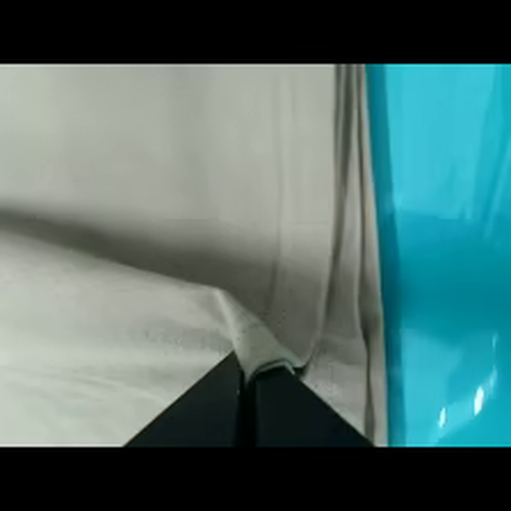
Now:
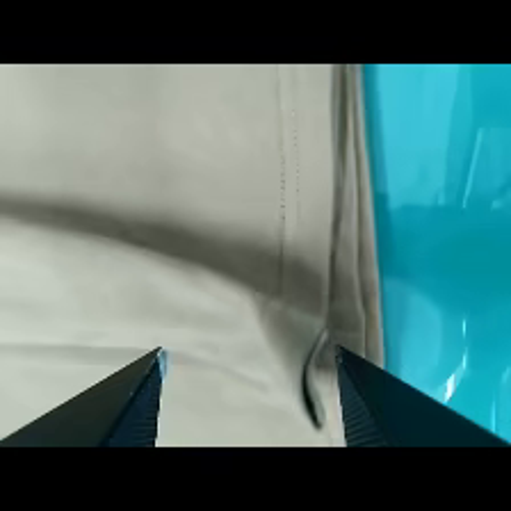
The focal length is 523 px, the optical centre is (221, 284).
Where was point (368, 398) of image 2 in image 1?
on the gripper
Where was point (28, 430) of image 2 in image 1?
on the gripper
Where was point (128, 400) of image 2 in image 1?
on the gripper
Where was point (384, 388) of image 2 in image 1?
on the gripper
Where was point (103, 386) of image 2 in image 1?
on the gripper
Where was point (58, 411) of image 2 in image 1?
on the gripper
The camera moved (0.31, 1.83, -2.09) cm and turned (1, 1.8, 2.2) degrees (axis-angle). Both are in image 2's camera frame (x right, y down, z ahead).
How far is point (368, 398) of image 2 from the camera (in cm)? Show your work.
Match in image 1: it moves with the camera, so can't triangulate
Estimated depth ≈ 14.5 cm
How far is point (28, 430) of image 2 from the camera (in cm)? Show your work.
Match in image 1: it moves with the camera, so can't triangulate
Estimated depth ≈ 11.2 cm
